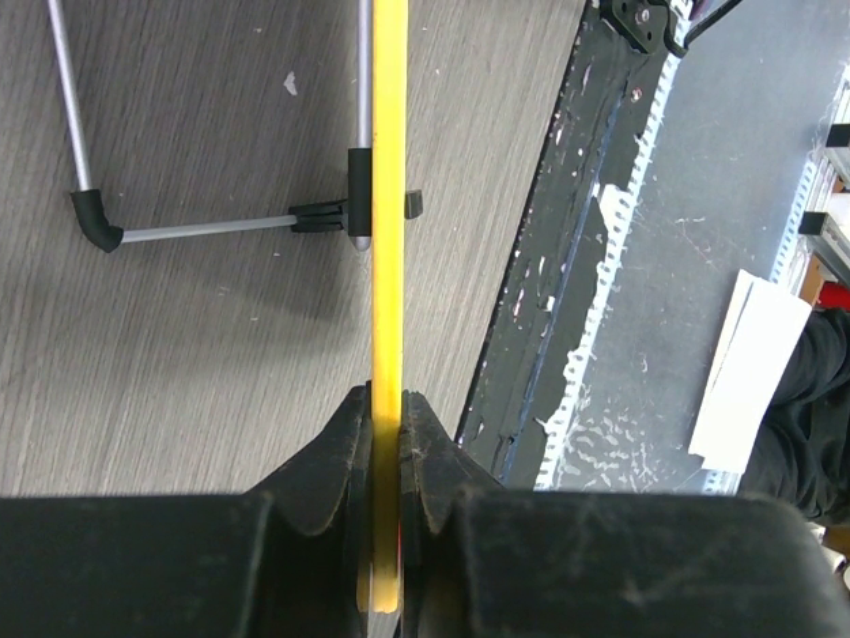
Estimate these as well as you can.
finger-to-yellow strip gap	7.4 centimeters
